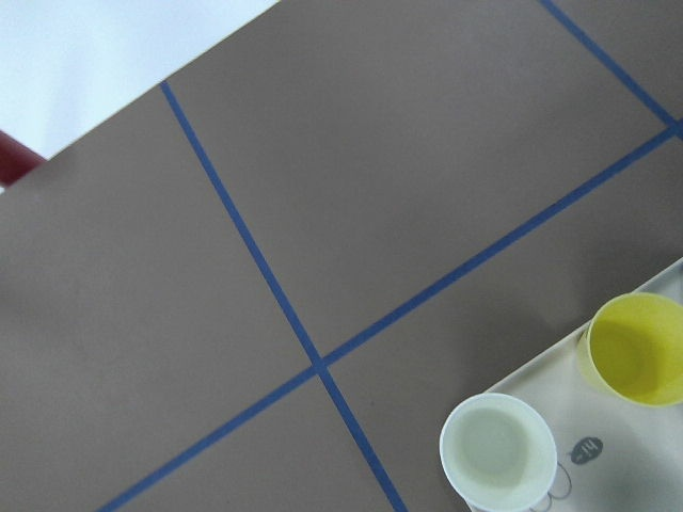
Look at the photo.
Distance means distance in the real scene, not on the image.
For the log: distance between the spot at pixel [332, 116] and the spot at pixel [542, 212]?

24.2 cm

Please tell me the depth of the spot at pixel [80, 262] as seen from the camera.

56.0 cm

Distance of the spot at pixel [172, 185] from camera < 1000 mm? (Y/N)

Y

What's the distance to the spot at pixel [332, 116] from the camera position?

54.5 cm

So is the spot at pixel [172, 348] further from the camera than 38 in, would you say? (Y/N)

N

